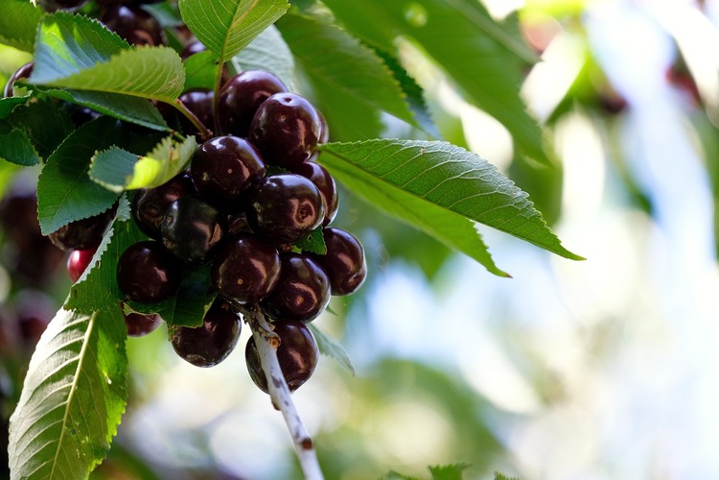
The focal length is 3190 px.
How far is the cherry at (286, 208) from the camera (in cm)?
106.4
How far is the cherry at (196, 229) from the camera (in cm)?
106.1
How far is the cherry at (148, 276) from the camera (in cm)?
106.9
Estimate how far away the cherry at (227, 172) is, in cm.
106.4
